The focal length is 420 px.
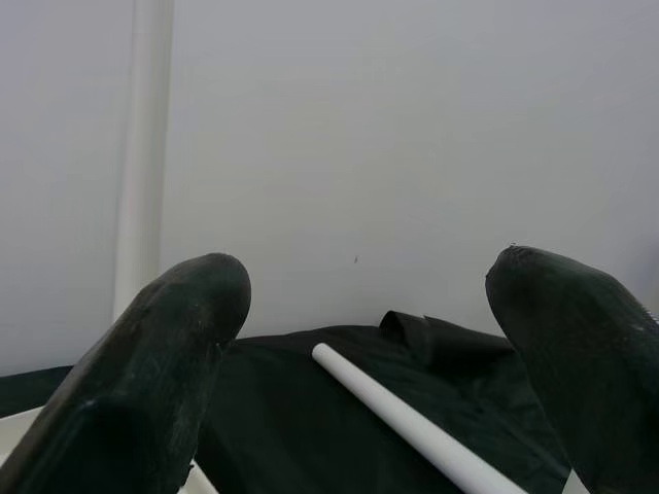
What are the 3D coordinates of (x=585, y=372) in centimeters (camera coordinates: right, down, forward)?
(4.0, 2.0, 6.7)

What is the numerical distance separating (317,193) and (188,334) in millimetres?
497

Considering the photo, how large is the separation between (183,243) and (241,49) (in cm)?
23.6

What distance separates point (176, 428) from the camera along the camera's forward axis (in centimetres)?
6.3

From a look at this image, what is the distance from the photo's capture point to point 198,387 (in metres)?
0.070

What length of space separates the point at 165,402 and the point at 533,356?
6.8 cm

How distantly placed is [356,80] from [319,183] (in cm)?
13.8

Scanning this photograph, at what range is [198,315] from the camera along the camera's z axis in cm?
7.2

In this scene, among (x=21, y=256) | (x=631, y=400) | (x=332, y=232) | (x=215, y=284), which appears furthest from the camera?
(x=332, y=232)

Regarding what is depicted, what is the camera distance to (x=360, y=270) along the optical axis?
62.4 centimetres

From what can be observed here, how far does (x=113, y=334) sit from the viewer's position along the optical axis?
6.2cm

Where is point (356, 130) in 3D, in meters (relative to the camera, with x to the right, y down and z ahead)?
(0.029, -0.153, 0.546)

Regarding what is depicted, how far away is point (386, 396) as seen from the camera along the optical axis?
1.353 feet

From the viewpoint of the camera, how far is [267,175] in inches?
20.65

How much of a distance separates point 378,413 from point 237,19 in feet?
1.444

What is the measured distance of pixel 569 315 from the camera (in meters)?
0.071

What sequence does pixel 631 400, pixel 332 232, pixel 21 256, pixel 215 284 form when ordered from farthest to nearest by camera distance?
pixel 332 232
pixel 21 256
pixel 215 284
pixel 631 400

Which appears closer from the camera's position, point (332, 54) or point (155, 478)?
point (155, 478)

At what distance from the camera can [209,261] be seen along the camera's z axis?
89mm

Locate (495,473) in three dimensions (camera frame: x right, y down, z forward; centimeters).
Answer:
(12.9, 18.2, 33.0)

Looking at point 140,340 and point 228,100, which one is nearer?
point 140,340

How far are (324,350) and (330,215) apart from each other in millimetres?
181

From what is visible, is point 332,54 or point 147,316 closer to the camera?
point 147,316
